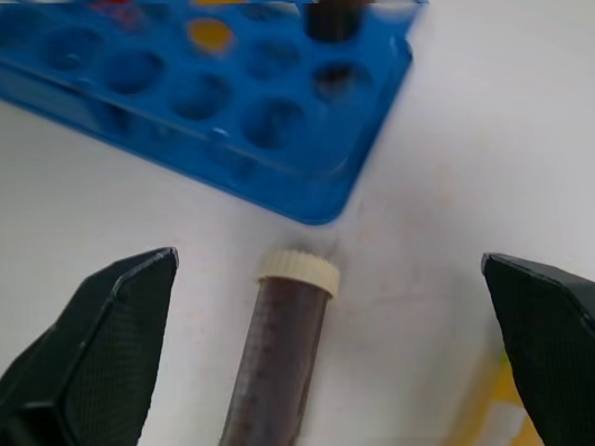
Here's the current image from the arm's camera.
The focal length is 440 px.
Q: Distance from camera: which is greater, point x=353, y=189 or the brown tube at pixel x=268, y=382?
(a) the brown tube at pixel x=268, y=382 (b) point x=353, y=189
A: (b) point x=353, y=189
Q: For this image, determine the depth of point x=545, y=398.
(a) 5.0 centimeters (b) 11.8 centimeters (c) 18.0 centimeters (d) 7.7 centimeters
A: (d) 7.7 centimeters
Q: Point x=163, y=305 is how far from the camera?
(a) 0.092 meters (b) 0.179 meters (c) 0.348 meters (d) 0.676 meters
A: (a) 0.092 meters
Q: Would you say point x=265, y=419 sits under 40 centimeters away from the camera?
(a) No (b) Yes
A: (b) Yes
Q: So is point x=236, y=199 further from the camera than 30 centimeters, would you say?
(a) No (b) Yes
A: (a) No
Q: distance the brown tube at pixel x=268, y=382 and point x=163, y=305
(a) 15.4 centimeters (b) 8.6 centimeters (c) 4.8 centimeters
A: (b) 8.6 centimeters
